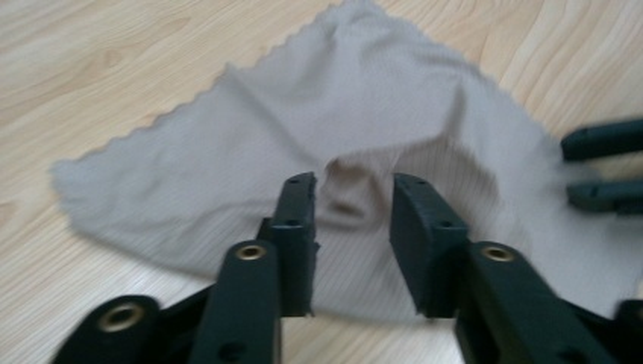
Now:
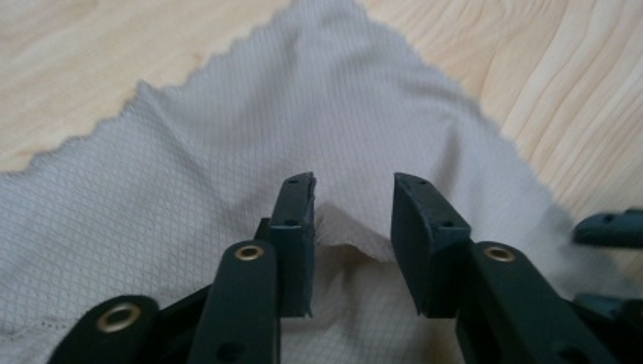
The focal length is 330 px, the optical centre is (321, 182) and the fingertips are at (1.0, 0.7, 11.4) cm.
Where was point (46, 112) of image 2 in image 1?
[161, 90]
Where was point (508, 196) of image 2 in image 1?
[508, 131]
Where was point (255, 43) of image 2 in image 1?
[304, 36]
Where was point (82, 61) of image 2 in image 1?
[182, 56]
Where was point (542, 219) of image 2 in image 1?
[537, 146]
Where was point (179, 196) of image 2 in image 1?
[259, 137]
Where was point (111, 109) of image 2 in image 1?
[205, 85]
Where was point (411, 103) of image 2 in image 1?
[425, 69]
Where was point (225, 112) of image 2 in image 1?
[286, 82]
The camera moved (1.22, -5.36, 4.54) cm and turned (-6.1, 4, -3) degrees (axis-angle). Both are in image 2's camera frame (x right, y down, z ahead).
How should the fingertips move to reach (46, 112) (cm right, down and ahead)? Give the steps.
In image 1: (161, 90)
Lens distortion: small
Without the rotation = (161, 90) rotated by (6.1, -4, 3) degrees = (131, 37)
Parallax in x = 131 - 46 = 85 px
Pixels from centre = 131 - 321 = -190 px
Depth = (focal length * move right - pixels from centre * move ahead) / parallax = (330 * 1.22 - (-190) * 4.54) / 85 = (402.6 - (-862.6)) / 85 = 1265.2 / 85 = 14.9 cm
Right of the camera ~ -12.6 cm
Down from the camera ~ -3.2 cm
Offset = (right, down, depth) - fingertips = (-12.6, -3.2, 14.9) - (1.0, 0.7, 11.4) = (-13.6, -3.9, 3.5) cm
Between the fingers? no
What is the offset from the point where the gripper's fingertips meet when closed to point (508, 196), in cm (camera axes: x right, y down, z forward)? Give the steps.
In image 1: (508, 131)
Lens distortion: small
Without the rotation = (508, 131) rotated by (6.1, -4, 3) degrees = (485, 106)
Parallax in y = 106 - 196 = -90 px
Pixels from centre = 106 - 182 = -76 px
Depth = (focal length * move down - pixels from centre * move ahead) / parallax = (330 * (-5.36) - (-76) * 4.54) / (-90) = (-1768.8 - (-345.04)) / (-90) = -1423.76 / (-90) = 15.8 cm
Right of the camera = (x - centre x) * depth / focal length = (508 - 321) * 15.8 / 330 = 9.0 cm
Down from the camera = (y - centre y) * depth / focal length = (196 - 182) * 15.8 / 330 = 0.7 cm
Offset = (right, down, depth) - fingertips = (9.0, 0.7, 15.8) - (1.0, 0.7, 11.4) = (8.0, 0.0, 4.4) cm
Between the fingers? no
